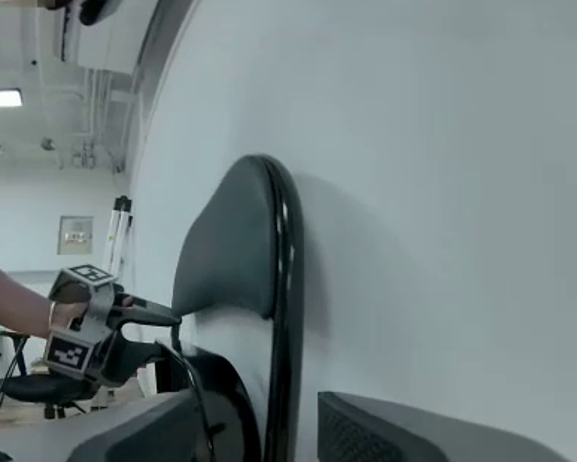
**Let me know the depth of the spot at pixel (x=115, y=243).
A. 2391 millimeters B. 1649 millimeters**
B

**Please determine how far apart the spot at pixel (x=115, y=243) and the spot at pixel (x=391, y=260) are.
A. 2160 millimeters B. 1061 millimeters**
A

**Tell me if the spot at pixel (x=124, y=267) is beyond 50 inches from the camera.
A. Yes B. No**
A

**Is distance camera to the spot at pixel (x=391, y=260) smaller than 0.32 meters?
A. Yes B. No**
A

